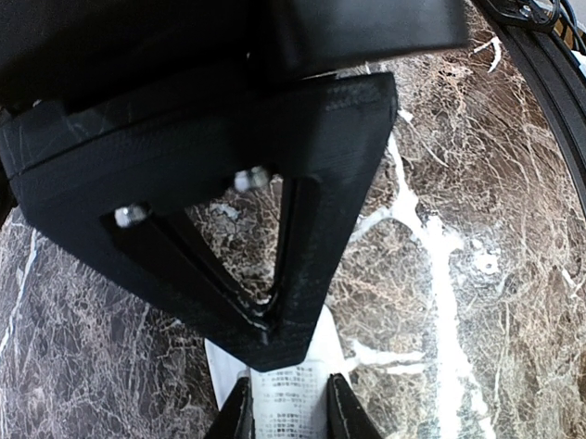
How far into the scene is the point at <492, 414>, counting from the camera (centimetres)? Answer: 9.7 centimetres
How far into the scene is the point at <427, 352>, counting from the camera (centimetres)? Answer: 11.3 centimetres
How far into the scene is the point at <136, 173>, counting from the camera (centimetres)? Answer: 3.9 centimetres
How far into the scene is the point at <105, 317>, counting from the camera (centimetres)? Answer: 13.2 centimetres
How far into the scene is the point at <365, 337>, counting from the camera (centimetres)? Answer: 11.9 centimetres
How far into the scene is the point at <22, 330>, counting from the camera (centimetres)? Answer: 13.2 centimetres
